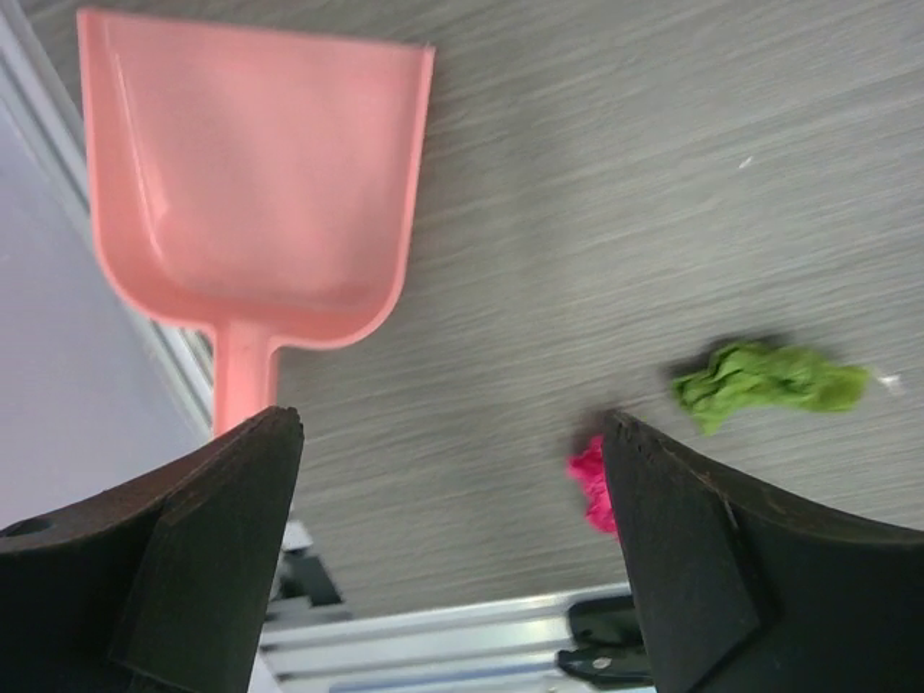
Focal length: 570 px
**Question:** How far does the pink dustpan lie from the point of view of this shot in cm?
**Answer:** 25.5 centimeters

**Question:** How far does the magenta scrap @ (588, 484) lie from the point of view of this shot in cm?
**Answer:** 27.9 centimeters

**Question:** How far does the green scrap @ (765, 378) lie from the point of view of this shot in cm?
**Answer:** 24.6 centimeters

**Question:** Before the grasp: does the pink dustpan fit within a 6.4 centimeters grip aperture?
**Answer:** no

